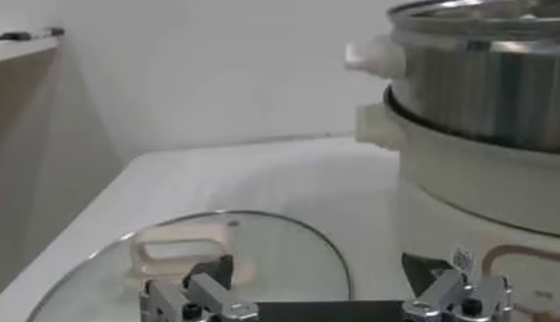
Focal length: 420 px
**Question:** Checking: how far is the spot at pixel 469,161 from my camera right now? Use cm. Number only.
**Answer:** 27.0

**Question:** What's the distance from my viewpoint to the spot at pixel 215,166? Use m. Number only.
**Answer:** 0.652

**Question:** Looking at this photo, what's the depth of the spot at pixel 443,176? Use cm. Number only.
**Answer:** 29.6

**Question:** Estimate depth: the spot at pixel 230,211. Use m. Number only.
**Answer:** 0.506

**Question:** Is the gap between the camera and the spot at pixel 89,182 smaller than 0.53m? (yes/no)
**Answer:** No.

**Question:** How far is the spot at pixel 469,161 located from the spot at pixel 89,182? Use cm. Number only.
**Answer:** 70.2

